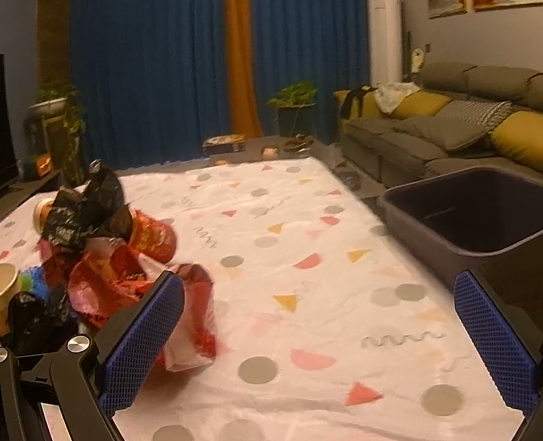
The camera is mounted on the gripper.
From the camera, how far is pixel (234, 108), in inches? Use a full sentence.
Relative to the camera, pixel (234, 108) sits at a depth of 130.4 inches.

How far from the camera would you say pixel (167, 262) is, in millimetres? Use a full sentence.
The z-distance from the camera to pixel (167, 262) is 421 millimetres.

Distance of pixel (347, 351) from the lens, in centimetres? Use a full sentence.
The estimated depth of pixel (347, 351) from the camera is 26.7 centimetres.

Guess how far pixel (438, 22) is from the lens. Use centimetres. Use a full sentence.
The z-distance from the camera to pixel (438, 22) is 246.2 centimetres.

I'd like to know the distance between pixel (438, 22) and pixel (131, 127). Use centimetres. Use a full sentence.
The distance from pixel (438, 22) to pixel (131, 127) is 333.6 centimetres.

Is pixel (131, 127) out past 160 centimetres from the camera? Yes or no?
yes

